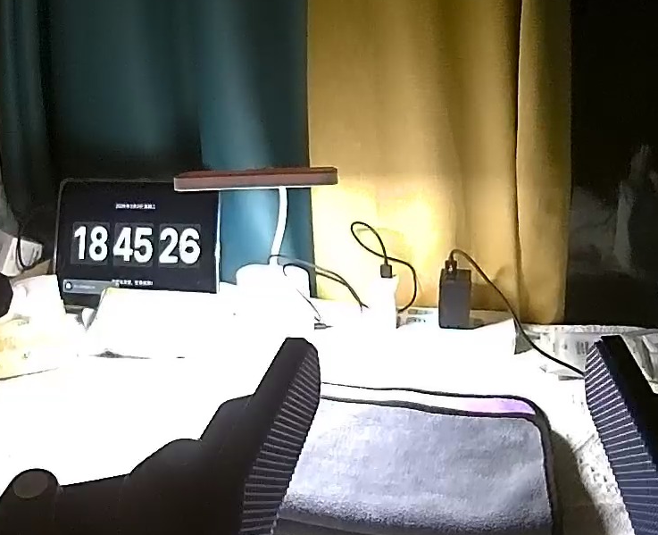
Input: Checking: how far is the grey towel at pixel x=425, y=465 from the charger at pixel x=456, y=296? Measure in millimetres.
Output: About 235 mm, straight-line.
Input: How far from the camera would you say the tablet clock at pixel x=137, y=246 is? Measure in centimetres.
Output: 72.6 cm from the camera.
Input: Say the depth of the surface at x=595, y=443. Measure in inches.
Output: 18.2 in from the camera.
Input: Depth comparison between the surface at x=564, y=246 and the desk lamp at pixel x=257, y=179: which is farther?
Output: The surface at x=564, y=246 is more distant.
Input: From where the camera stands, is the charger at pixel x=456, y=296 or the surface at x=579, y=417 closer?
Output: The surface at x=579, y=417 is the nearer one.
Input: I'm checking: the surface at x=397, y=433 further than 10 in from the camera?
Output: Yes.
